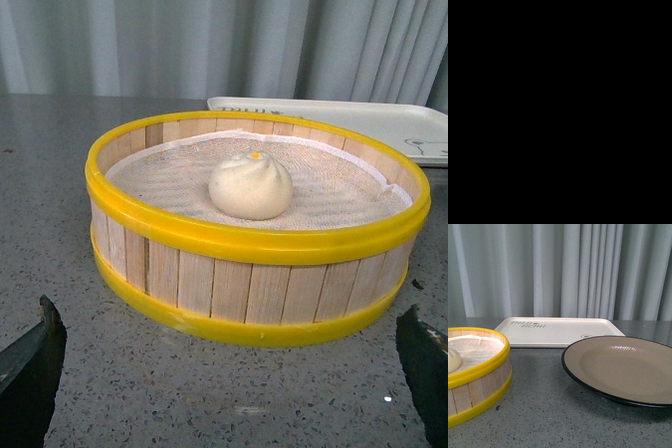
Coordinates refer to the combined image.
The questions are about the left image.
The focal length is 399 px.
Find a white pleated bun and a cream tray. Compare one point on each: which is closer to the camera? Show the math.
White pleated bun: pixel (251, 186), depth ≈ 25.2 cm
Cream tray: pixel (371, 119), depth ≈ 64.9 cm
Compare the depths: 25.2 < 64.9
Answer: white pleated bun
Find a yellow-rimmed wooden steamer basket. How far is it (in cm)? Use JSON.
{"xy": [252, 288], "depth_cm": 18.6}
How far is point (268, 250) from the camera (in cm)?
17.4
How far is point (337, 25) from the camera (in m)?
0.652
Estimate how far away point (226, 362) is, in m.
0.196
